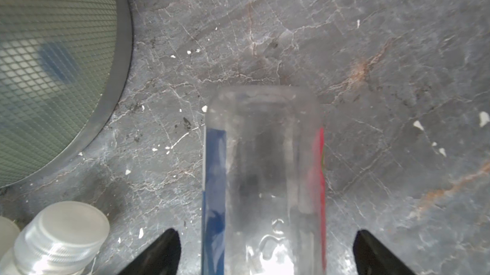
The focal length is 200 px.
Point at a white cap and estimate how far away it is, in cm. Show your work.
Pixel: (58, 243)
Edges: (35, 217), (86, 264)
Span in pixels = sqrt((86 - 35)^2 + (264 - 217)^2) = 69 px
Real span ≈ 4.0 cm
Depth = focal length * real span / span in pixels = 200 * 4.0 / 69 = 11.6 cm
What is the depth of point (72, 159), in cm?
16.0
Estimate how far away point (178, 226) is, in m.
0.15
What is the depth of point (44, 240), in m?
0.11
